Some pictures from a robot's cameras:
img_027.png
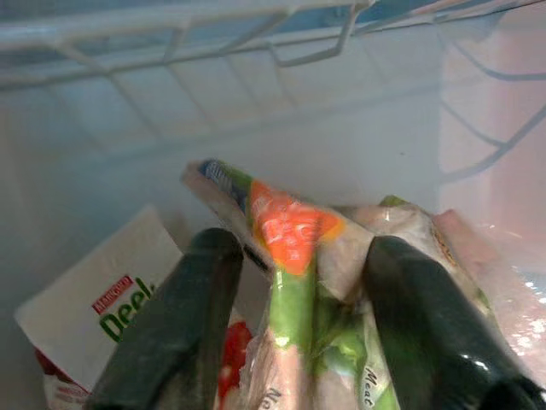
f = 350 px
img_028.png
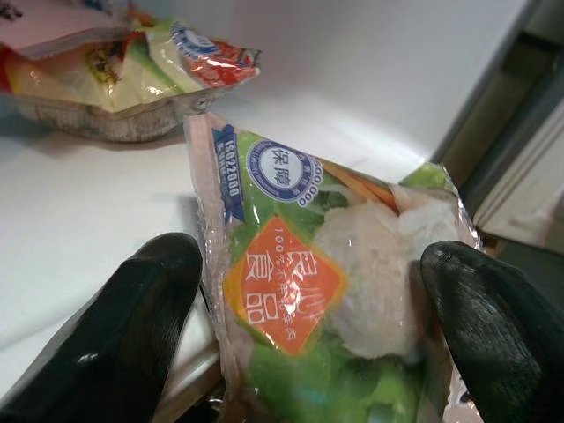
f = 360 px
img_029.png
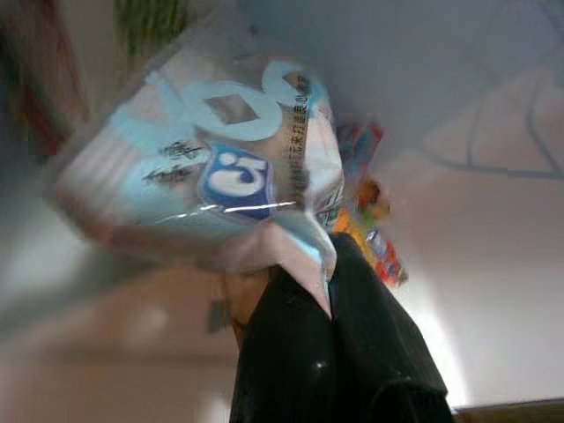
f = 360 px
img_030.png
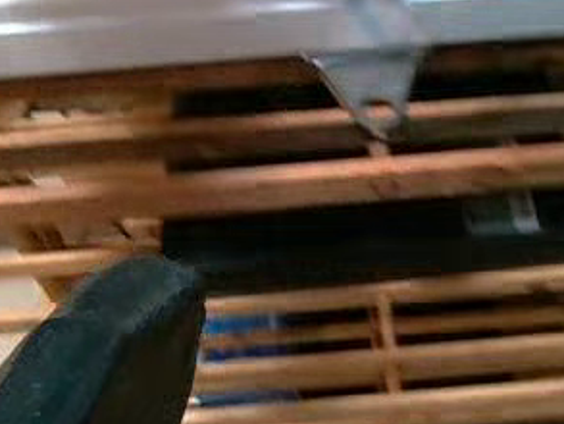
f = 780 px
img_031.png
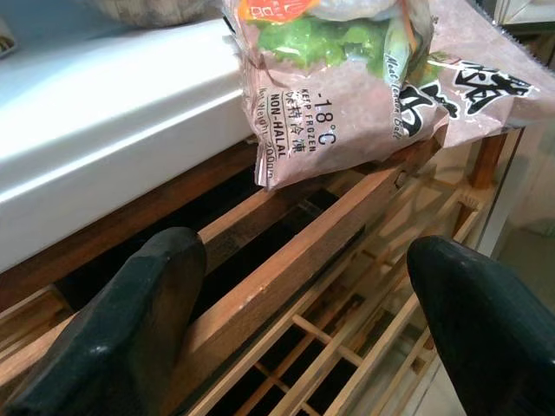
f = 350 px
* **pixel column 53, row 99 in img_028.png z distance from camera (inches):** 4.9
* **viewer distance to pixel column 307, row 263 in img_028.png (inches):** 3.8
